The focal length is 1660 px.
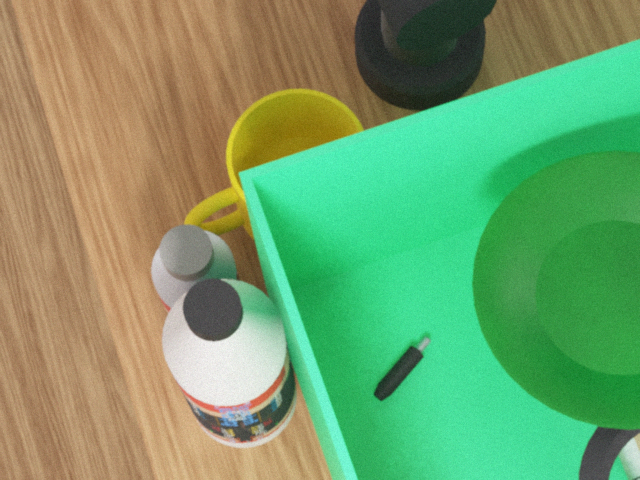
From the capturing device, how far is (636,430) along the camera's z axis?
2.934 feet

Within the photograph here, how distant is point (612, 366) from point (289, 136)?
0.969ft

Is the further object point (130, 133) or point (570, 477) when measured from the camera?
point (130, 133)

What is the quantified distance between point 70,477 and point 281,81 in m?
0.71

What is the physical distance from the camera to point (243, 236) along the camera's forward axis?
3.511ft

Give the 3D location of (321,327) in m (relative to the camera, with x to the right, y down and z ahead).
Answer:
(0.001, 0.055, 1.046)

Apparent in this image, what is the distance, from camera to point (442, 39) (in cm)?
100.5

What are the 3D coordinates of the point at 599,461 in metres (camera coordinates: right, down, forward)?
(0.148, 0.117, 0.879)

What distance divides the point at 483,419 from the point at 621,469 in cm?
8.9

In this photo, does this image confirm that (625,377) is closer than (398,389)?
Yes

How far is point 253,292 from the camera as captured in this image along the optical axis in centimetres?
89.8

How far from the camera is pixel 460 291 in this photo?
1050 mm

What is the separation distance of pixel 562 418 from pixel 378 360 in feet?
0.39

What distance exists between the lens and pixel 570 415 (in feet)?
2.82

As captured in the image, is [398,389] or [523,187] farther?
[398,389]

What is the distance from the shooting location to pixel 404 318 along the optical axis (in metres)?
1.05

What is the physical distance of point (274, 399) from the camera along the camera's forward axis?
947 millimetres
